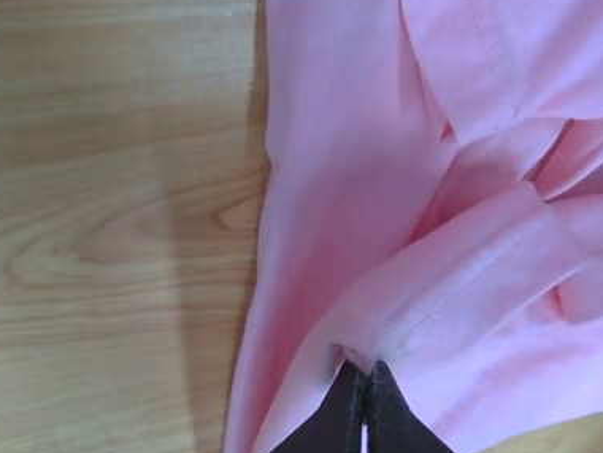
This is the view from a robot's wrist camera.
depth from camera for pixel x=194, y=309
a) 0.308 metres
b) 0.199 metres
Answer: b)
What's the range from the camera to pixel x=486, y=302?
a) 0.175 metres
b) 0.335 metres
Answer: a)
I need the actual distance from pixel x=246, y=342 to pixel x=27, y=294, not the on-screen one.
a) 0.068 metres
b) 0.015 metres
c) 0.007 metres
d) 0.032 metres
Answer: a)
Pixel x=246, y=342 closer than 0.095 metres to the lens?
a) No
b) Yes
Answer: a)
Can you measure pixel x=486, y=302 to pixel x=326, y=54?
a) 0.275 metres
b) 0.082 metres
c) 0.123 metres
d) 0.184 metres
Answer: b)
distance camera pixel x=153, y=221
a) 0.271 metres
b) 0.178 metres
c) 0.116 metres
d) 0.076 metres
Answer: b)
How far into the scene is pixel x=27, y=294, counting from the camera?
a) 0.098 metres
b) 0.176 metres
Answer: b)
